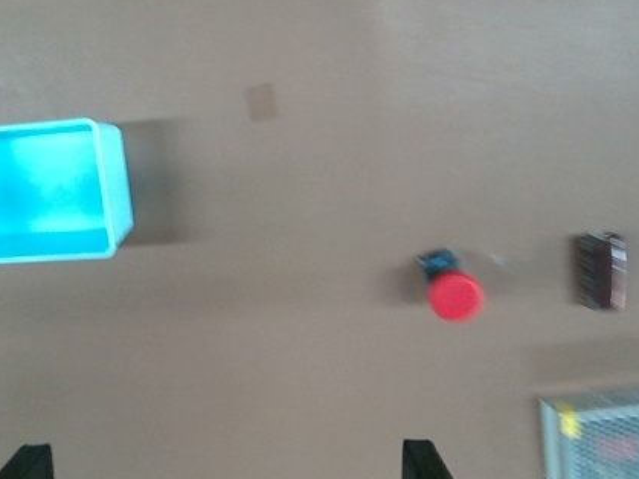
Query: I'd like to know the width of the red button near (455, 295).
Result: 39 millimeters
